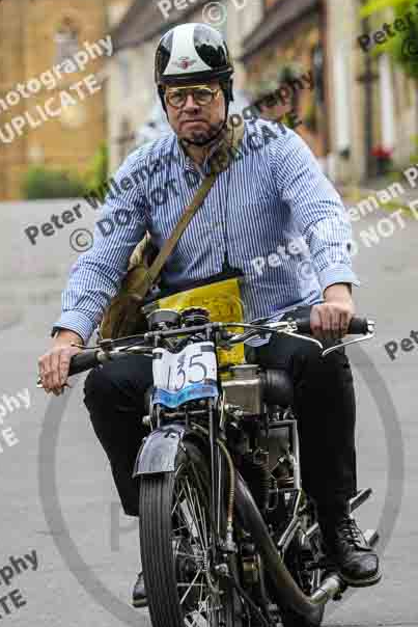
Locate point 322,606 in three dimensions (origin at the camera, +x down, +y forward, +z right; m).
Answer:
(0.97, 5.47, 0.38)

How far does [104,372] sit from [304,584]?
1030 millimetres

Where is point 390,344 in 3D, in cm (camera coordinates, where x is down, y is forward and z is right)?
(26, 1411, 156)

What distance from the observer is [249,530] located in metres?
4.79

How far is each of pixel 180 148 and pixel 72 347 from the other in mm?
846

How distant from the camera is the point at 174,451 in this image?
4448 millimetres

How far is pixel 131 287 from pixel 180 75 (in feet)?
2.33

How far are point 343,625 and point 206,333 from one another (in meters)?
1.55

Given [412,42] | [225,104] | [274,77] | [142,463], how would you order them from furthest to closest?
[274,77] > [412,42] > [225,104] > [142,463]

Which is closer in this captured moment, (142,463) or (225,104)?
(142,463)

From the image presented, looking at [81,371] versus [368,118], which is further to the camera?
[368,118]

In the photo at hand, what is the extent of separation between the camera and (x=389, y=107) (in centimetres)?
4215

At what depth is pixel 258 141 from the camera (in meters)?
5.34

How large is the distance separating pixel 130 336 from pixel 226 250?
59cm

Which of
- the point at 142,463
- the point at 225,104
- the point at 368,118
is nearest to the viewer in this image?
the point at 142,463

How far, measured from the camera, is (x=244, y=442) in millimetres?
4958

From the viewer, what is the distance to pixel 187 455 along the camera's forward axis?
4557mm

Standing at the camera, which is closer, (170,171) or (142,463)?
(142,463)

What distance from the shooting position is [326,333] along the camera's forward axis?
4.79 m

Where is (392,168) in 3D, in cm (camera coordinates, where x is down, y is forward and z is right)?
(-361, 4102, 458)

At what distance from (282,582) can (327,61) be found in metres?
44.4

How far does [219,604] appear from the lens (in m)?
4.75

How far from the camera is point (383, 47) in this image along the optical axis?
119 feet
